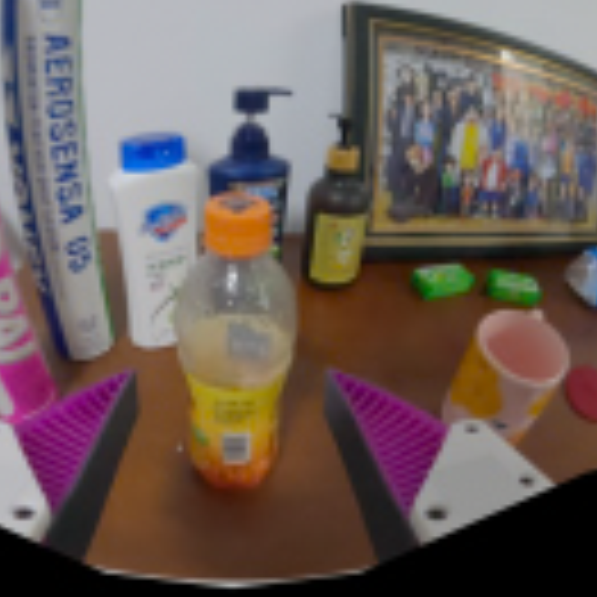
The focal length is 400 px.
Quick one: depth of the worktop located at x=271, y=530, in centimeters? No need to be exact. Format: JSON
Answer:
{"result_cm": 25}
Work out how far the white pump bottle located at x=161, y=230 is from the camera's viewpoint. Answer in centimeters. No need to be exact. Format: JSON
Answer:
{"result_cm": 32}
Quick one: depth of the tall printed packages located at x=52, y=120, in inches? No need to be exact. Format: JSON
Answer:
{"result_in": 9}
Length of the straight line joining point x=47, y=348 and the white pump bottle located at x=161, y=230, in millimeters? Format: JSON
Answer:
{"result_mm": 188}
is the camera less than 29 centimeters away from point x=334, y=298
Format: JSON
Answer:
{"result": false}
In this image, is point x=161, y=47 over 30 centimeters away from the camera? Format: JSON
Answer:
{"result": true}
